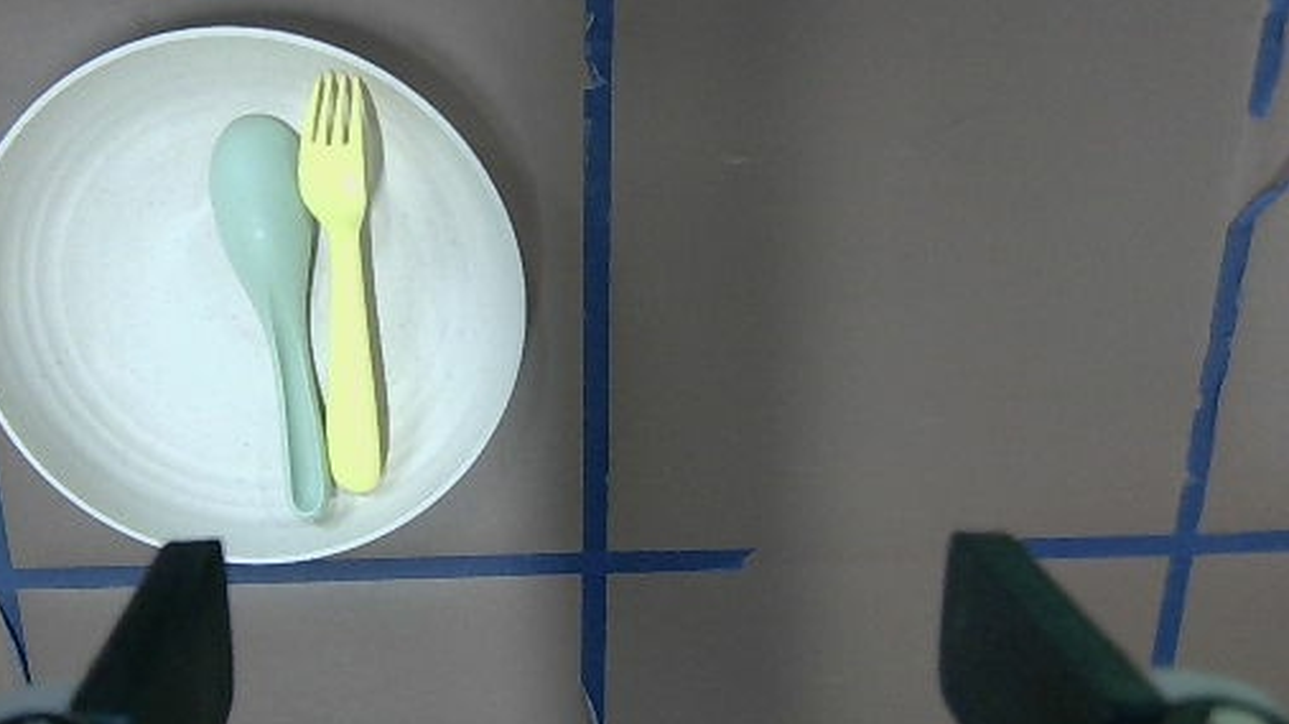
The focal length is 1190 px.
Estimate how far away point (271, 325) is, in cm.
43.9
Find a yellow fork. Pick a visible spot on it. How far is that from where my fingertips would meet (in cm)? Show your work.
Where the fingertips would meet: at (582, 568), depth ≈ 15.9 cm
Yellow fork: at (332, 169), depth ≈ 41.2 cm
Ahead = object depth - fingertip depth = 41.2 - 15.9 = 25.3 cm
Right of the fingertips ≈ -6.8 cm
Down from the fingertips ≈ -7.6 cm
Total distance = √(ahead² + right² + down²) = √(25.3² + (-6.8)² + (-7.6)²) = 27.3 cm
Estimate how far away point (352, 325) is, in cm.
43.4
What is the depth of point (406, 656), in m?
0.497
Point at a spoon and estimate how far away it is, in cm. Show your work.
Pixel: (268, 233)
Edges: (244, 118), (323, 503)
Apparent span = √((323 - 244)² + (503 - 118)²) = 393 px
Real span ≈ 14.7 cm
Distance = focal length × real span / apparent span = 1190 × 14.7 / 393 = 44.5 cm
